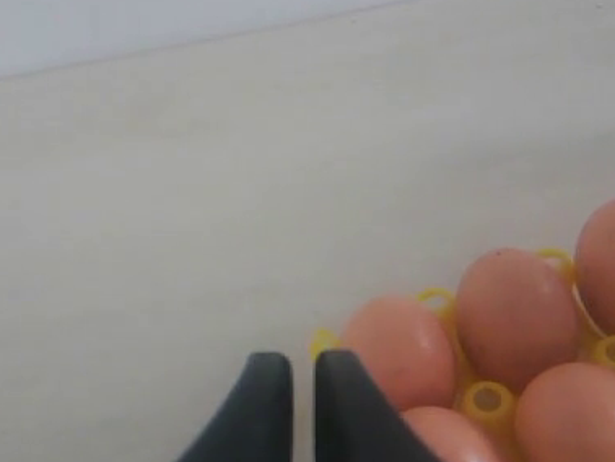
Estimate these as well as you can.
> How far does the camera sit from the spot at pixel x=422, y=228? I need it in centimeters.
That's 33.5 centimeters.
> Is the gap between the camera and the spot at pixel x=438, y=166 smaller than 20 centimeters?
nope
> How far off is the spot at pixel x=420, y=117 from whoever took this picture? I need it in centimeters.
39.6 centimeters, roughly.
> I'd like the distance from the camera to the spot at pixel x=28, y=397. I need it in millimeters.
Estimated at 294 millimeters.
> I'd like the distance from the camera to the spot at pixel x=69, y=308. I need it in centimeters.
Close to 32.8 centimeters.
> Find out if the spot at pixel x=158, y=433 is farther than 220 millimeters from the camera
yep
